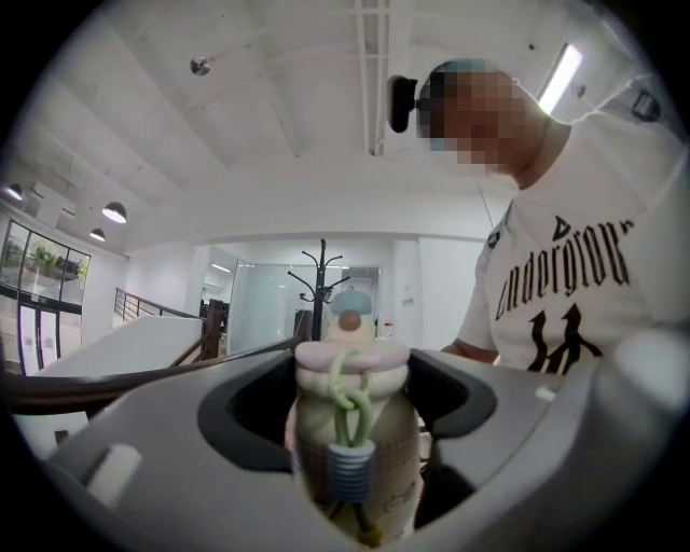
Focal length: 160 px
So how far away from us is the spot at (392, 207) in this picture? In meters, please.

1.811

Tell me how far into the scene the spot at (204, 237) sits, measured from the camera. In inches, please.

80.9

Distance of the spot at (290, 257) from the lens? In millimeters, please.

3839

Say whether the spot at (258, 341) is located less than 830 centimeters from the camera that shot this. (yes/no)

yes

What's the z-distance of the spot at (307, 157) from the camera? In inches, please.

86.1

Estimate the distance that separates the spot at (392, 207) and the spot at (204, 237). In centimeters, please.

283.1

